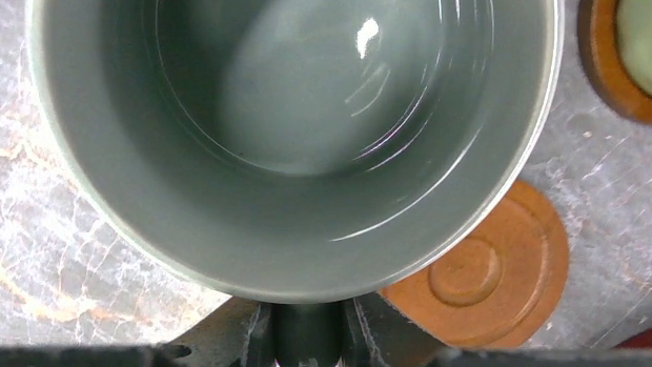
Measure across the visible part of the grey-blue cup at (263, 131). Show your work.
Physical size ≈ 8.9 cm
Endpoints: (54, 131), (538, 131)
Size in the image = 538 − 54 = 484 px
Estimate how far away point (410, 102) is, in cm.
12.8
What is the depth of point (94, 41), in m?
0.091
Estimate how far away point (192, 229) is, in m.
0.101
